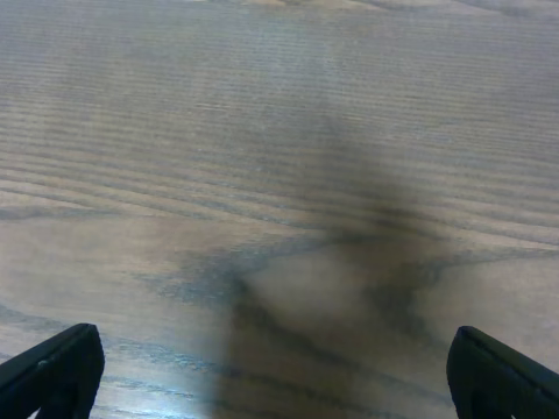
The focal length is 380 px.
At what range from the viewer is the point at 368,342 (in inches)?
7.32

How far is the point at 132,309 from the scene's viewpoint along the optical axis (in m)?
0.19

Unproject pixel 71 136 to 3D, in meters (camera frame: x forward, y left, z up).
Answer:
(0.240, 0.134, 0.047)

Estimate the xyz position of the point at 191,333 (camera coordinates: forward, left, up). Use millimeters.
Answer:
(189, 44, -62)

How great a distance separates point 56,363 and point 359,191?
0.578 feet

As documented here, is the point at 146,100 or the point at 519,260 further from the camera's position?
the point at 146,100

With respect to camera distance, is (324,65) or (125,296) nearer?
(125,296)

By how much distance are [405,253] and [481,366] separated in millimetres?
125

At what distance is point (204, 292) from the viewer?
198 mm

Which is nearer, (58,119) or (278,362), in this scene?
(278,362)

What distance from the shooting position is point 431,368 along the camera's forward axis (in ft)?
0.59

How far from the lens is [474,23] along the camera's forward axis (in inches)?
10.77

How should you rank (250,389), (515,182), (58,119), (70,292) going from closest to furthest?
(250,389), (70,292), (515,182), (58,119)

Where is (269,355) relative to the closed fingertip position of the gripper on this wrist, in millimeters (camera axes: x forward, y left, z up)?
(89, 2, -38)

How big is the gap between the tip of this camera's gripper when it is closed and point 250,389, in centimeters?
9.8

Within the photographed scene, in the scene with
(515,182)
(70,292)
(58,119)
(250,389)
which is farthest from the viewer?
(58,119)

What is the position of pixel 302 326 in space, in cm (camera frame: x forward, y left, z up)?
(19.0, -1.1, -5.9)

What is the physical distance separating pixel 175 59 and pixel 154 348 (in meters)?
0.19

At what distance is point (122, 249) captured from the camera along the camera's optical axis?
20.8 centimetres

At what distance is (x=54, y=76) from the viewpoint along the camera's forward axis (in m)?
0.26

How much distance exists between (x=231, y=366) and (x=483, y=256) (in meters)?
0.14

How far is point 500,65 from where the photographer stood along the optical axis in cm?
25.7

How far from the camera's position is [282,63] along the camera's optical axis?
262 mm

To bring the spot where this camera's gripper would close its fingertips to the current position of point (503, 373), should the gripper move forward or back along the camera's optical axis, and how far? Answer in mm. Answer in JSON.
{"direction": "back", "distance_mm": 21}

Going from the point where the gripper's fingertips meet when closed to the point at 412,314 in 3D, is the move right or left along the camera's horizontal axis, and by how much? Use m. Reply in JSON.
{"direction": "right", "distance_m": 0.070}

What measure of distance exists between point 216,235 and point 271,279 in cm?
4.0

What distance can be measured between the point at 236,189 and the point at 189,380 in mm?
105
